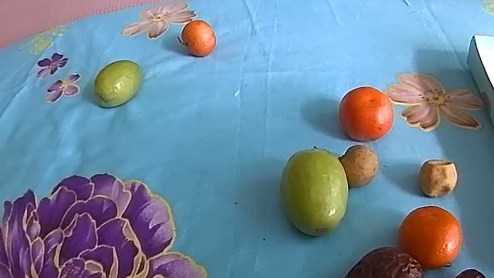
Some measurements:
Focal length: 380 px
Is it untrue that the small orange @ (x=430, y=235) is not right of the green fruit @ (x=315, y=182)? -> yes
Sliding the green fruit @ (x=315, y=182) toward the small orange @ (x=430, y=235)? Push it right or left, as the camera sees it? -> right
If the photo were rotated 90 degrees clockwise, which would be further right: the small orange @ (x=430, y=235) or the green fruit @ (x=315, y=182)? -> the green fruit
